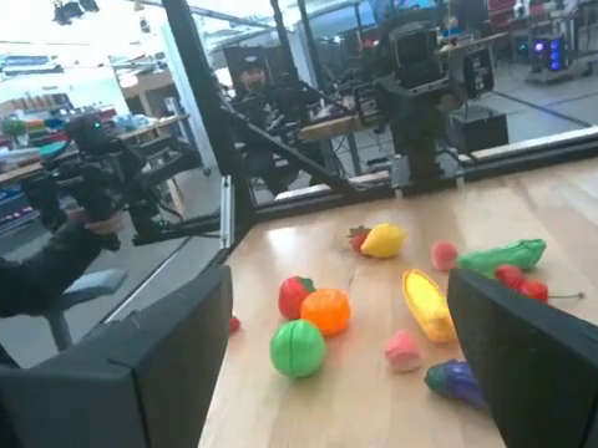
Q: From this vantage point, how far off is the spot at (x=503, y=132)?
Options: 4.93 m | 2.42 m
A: 2.42 m
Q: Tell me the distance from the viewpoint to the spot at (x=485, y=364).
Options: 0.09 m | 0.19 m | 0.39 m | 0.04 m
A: 0.09 m
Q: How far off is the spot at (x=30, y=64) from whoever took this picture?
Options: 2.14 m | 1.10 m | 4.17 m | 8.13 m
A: 4.17 m
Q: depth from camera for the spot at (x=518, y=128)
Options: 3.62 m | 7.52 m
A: 3.62 m
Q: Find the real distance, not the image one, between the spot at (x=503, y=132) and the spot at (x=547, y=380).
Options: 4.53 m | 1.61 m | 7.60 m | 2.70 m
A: 2.70 m
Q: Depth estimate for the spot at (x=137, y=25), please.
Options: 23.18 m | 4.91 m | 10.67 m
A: 4.91 m
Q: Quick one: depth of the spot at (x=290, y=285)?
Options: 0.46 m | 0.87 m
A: 0.46 m
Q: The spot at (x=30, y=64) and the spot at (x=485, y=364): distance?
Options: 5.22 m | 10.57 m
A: 5.22 m
